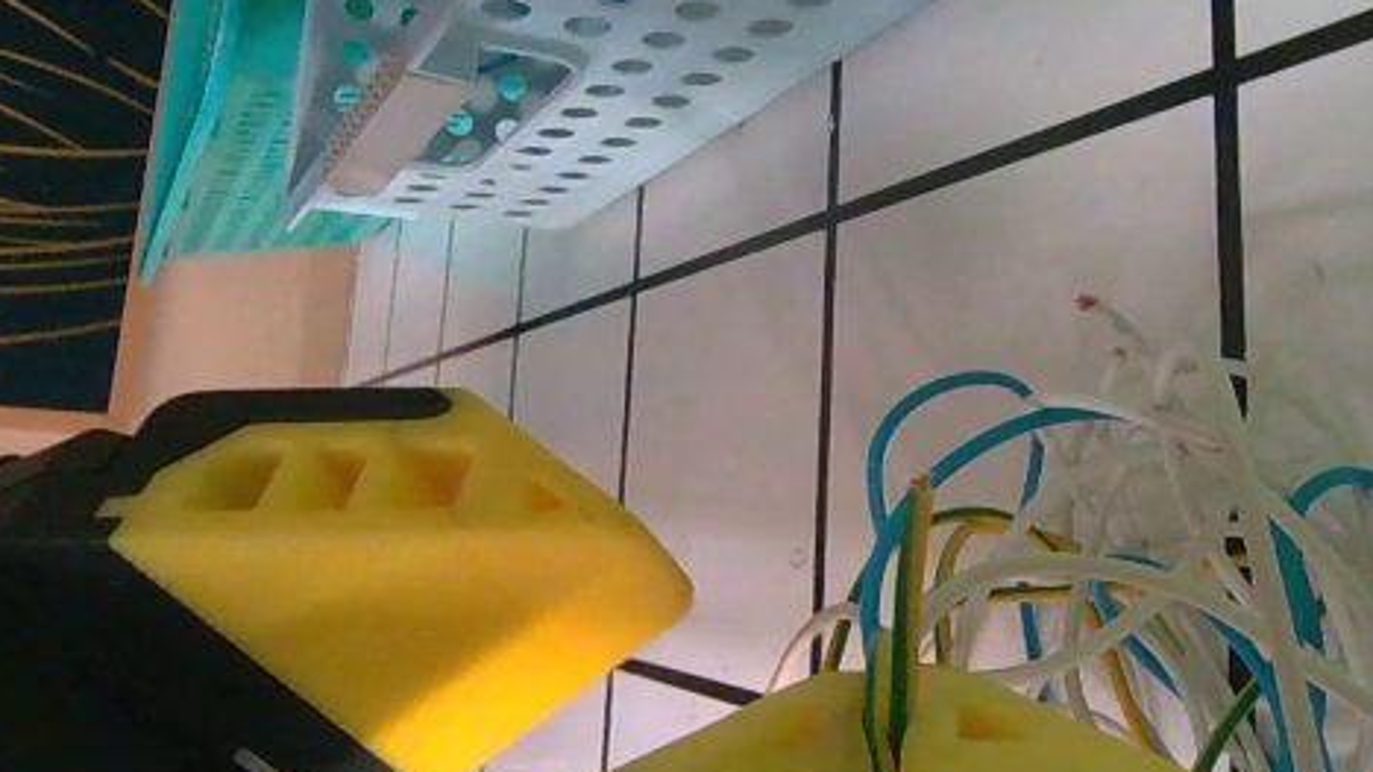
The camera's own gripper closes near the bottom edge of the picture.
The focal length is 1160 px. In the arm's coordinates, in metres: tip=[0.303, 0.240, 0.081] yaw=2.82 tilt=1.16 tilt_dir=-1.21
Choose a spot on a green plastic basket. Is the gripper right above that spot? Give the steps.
Green plastic basket: pixel (224, 130)
Spot straight below the gripper: (1274, 724)
Gap right in the picture ≈ -0.315 m
Gap up in the picture ≈ 0.183 m
Picture right, in the arm's axes = (cos(yaw), sin(yaw)) = (cos(2.82), sin(2.82)) = (-0.949, 0.316)
Picture up, in the arm's axes = (-sin(yaw), cos(yaw)) = (-0.316, -0.949)
Move = gap right × picture right + gap up × picture up = -0.315 × (-0.949, 0.316) + 0.183 × (-0.316, -0.949) = (0.241, -0.273) m
Goal = tip + move = (0.303, 0.240) + (0.241, -0.273) = (0.544, -0.033) m
Length of the move = √(0.241² + (-0.273)²) = 0.364 m
Lined up (within 0.02 m)? 0.364 ≥ 0.02, so no
